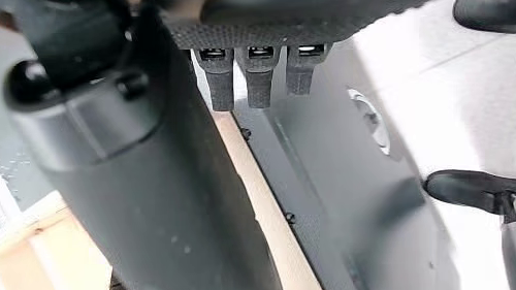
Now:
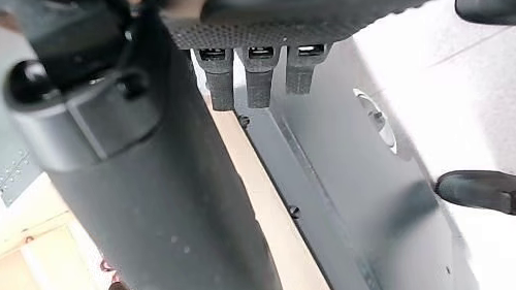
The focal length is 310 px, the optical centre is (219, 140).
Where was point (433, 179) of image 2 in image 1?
[423, 176]
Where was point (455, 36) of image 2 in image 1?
[451, 41]
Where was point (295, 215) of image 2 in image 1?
[289, 216]
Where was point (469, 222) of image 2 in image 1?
[453, 218]
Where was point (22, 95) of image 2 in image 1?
on the gripper
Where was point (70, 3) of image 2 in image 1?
on the gripper
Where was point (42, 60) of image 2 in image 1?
on the gripper
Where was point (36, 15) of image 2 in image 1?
on the gripper
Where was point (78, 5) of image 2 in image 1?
on the gripper
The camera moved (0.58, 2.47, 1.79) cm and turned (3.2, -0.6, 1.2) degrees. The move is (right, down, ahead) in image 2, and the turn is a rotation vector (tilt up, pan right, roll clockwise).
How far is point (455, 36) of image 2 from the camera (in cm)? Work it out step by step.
In image 1: (451, 41)
Lens distortion: small
With the camera's turn undone = (451, 41) rotated by (-3.2, 0.6, -1.2) degrees = (450, 54)
Parallax in y = 54 - 36 = 18 px
Pixels from centre = 54 - 140 = -86 px
Depth = (focal length × move down - pixels from centre × move ahead) / parallax = (310 × 2.47 - (-86) × 1.79) / 18 = (765.7 - (-153.94)) / 18 = 919.64 / 18 = 51.1 cm
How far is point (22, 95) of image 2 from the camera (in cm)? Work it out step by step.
In image 1: it moves with the camera, so can't triangulate
Depth ≈ 5.8 cm
